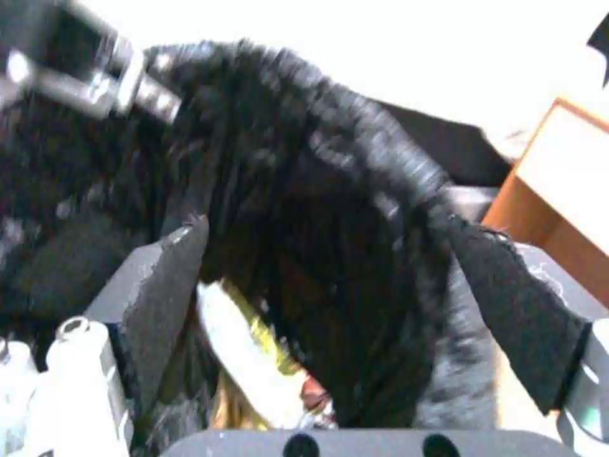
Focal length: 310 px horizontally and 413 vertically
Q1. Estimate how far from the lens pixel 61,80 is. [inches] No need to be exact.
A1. 6 inches

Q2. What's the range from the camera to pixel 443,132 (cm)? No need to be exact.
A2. 75 centimeters

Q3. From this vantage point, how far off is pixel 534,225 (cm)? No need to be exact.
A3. 93 centimeters

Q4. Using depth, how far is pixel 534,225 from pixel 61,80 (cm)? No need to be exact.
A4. 112 centimeters

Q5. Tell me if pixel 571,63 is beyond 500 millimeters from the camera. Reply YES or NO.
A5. YES

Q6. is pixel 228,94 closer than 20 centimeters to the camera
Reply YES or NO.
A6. NO

